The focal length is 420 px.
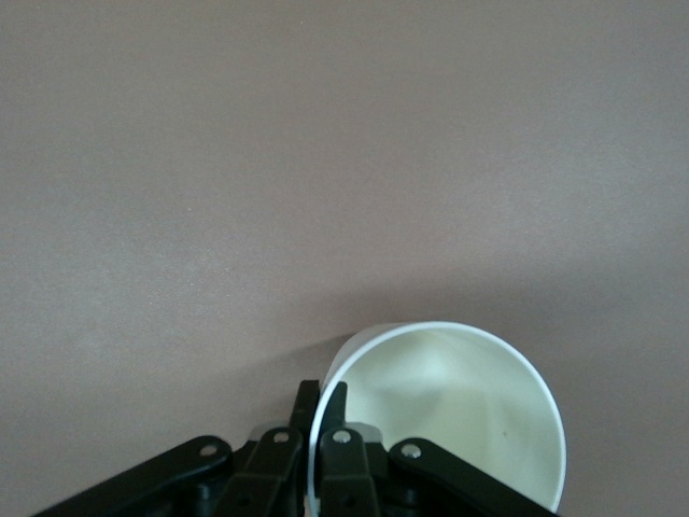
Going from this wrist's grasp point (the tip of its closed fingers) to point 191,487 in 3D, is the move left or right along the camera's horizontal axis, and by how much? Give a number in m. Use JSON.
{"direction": "left", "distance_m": 0.029}

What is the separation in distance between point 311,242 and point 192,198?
6.5cm

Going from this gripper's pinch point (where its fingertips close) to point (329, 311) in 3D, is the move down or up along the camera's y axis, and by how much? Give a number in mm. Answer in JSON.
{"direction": "up", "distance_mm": 38}

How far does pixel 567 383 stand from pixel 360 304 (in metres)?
0.116

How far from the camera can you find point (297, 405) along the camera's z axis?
14.2 centimetres

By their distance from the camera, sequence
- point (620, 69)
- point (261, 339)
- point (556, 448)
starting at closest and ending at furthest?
point (556, 448) < point (261, 339) < point (620, 69)

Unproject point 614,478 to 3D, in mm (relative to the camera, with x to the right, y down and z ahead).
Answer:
(137, 111, 213)

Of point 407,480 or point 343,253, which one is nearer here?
point 407,480

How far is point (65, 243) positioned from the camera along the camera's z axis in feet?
0.682

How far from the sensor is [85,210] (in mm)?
210

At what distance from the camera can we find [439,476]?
100 millimetres

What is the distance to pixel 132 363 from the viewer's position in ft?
0.672

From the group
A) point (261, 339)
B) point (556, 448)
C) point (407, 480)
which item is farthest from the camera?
point (261, 339)

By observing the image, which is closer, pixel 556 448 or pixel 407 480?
pixel 407 480

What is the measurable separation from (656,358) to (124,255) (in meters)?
0.282

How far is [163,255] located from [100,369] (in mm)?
63

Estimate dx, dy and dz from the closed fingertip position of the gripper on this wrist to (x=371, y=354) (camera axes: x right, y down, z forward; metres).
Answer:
(0.022, -0.017, 0.042)

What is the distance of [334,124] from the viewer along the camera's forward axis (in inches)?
8.70

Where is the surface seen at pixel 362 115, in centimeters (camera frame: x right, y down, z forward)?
(0.8, -7.9, 22.2)

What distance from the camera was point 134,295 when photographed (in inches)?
8.17

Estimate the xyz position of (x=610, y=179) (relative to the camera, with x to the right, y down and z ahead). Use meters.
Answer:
(0.145, -0.046, 0.227)

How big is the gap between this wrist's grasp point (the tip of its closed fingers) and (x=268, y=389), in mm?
52

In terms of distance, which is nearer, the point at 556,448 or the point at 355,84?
the point at 556,448

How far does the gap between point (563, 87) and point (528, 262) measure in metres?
0.101

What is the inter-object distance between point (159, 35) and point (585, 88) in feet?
0.768

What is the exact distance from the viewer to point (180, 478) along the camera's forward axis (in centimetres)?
10.0

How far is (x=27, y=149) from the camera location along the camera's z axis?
211 millimetres
